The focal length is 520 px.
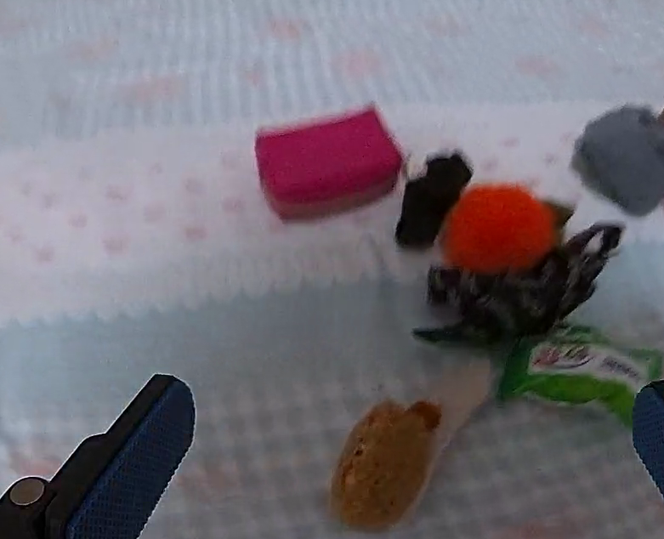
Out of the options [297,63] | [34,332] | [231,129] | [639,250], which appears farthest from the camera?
[297,63]

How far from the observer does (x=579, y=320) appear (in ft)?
1.139

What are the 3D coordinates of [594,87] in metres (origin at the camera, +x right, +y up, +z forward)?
(0.282, 0.198, 0.497)

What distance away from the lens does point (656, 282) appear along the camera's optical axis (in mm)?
367

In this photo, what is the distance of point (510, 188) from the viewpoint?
343 mm

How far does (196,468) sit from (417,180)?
0.246m

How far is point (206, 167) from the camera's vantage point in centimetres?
41.2

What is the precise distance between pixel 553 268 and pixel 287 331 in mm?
180

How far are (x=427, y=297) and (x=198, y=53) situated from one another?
1.126 ft

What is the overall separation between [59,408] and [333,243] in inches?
8.74

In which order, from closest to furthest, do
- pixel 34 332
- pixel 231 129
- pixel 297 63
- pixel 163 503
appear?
pixel 163 503
pixel 34 332
pixel 231 129
pixel 297 63

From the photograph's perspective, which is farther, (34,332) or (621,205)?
(621,205)

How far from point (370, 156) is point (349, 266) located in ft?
0.264

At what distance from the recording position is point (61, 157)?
0.412 metres

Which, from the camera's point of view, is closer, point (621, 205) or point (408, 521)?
point (408, 521)

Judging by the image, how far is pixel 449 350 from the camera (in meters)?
0.332

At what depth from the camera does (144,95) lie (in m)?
0.459

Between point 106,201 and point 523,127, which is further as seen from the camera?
point 523,127

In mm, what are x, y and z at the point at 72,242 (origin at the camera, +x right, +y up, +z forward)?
(-198, 17, 364)

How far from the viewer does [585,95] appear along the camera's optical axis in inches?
19.26

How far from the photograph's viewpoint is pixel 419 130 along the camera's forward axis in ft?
1.465

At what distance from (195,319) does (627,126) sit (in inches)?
14.67

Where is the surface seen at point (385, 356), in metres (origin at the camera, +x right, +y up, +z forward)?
(0.033, -0.055, 0.329)
